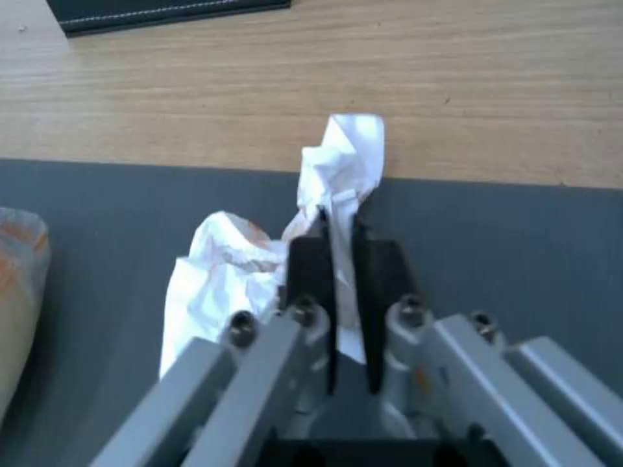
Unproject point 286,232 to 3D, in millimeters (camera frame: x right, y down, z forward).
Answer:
(-12, -1, 142)

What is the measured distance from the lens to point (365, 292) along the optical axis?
10.5 cm

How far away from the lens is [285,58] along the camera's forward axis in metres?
0.224

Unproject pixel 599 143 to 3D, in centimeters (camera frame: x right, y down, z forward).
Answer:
(15.1, -3.6, 16.6)

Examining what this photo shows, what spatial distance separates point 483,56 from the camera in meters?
0.208

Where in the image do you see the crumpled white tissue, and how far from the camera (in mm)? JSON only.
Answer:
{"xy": [344, 155], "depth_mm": 139}

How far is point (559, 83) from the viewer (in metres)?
0.191

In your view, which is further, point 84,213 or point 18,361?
point 84,213

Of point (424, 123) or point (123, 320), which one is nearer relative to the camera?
point (123, 320)

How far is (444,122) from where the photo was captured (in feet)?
0.597

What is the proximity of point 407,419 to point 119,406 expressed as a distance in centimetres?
10.7

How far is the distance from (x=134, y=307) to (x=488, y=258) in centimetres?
15.7

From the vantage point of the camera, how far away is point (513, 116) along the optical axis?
7.09 inches

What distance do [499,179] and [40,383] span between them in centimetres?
21.8

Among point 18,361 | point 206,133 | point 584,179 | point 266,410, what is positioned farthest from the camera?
point 206,133

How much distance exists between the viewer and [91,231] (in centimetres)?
16.2

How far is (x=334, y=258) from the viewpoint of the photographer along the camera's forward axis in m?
0.124

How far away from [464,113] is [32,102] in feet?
0.974
